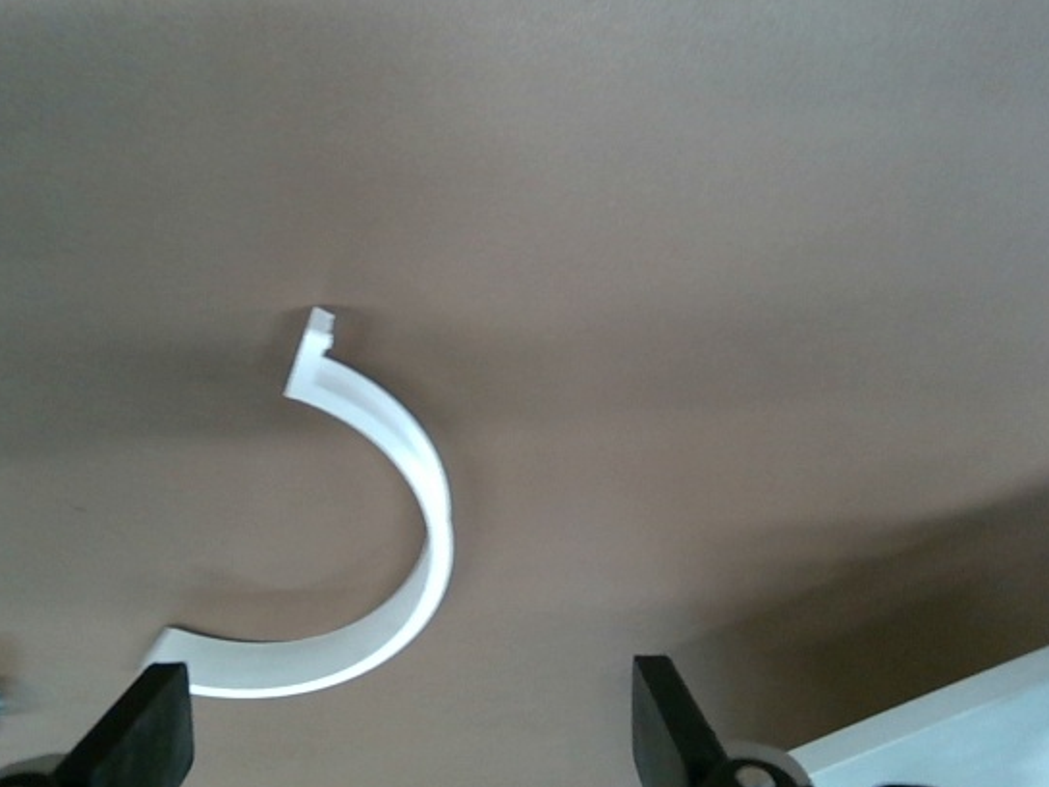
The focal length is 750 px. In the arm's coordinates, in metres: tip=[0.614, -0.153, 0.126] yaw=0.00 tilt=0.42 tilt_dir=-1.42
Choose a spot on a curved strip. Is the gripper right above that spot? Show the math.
Curved strip: at (438, 531)
Going straight down, the gripper lands at: (410, 393)
Offset right in the picture ≈ 0.008 m
Offset up in the picture ≈ -0.050 m
Picture right, in the arm's axes = (cos(yaw), sin(yaw)) = (cos(0.00), sin(0.00)) = (1.000, 0.000)
Picture up, in the arm's axes = (-sin(yaw), cos(yaw)) = (0.000, 1.000)
Move = offset right · picture right + offset up · picture up = 0.008 · (1.000, 0.000) + (-0.050) · (0.000, 1.000) = (0.008, -0.050) m
Target = tip + move = (0.614, -0.153) + (0.008, -0.050) = (0.622, -0.203) m
Distance to move = √(0.008² + (-0.050)²) = 0.051 m
Lined up (within 0.02 m)? 0.051 ≥ 0.02, so no
